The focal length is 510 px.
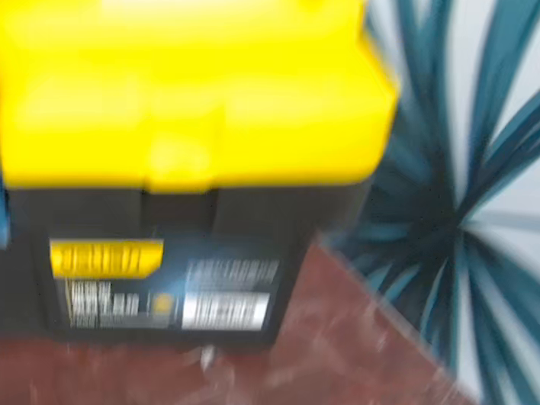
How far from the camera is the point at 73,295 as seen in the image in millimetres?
247

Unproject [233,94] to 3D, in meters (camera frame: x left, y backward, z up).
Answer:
(0.015, -0.195, 0.036)

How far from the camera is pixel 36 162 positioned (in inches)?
7.21

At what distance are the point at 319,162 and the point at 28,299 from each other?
0.506ft

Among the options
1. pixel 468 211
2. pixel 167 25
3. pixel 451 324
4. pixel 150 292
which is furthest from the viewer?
pixel 451 324

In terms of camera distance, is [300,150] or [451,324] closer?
[300,150]

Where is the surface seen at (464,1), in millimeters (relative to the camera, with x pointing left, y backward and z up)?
(-89, -317, 92)

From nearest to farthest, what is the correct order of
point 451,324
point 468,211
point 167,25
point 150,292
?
point 167,25
point 150,292
point 468,211
point 451,324

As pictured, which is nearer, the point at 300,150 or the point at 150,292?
the point at 300,150

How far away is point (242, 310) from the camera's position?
27.5 cm

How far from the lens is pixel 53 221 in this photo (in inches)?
8.14

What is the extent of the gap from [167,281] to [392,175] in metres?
0.187

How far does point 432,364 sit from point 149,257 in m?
0.176

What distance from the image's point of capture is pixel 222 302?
269mm

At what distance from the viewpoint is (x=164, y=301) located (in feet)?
0.855

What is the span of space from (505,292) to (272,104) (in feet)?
0.662

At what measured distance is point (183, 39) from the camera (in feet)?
0.622

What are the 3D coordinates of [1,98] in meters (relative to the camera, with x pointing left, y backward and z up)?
(0.098, -0.175, 0.038)

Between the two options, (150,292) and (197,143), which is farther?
(150,292)

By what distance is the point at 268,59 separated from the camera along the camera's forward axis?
0.650 ft

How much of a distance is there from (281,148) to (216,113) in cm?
2.7

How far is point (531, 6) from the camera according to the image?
0.292 m

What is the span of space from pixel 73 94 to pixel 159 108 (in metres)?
0.032
